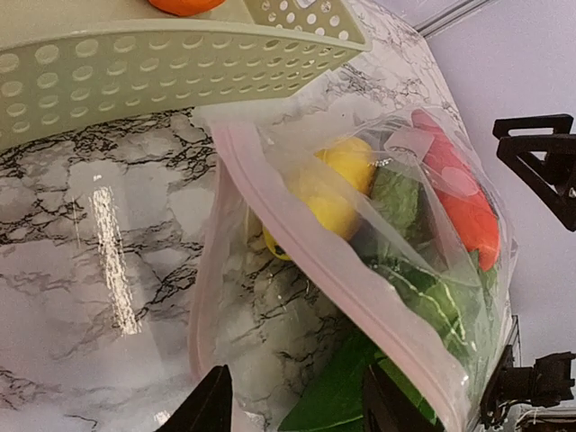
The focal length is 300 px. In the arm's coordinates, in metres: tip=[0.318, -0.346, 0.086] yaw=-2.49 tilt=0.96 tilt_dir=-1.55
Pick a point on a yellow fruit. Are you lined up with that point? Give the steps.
Yellow fruit: pixel (348, 157)
Going straight down, the gripper lands at: (206, 354)
Error right in the image ≈ 0.057 m
Error up in the image ≈ 0.111 m
Image right, in the arm's axes = (cos(yaw), sin(yaw)) = (cos(-2.49), sin(-2.49)) = (-0.795, -0.606)
Image up, in the arm's axes = (-sin(yaw), cos(yaw)) = (0.606, -0.795)
Move = error right × image right + error up × image up = 0.057 × (-0.795, -0.606) + 0.111 × (0.606, -0.795) = (0.022, -0.123) m
Target = tip + move = (0.318, -0.346) + (0.022, -0.123) = (0.340, -0.469) m
Distance to move = √(0.022² + (-0.123)²) = 0.125 m
Lined up (within 0.02 m)? 0.125 ≥ 0.02, so no
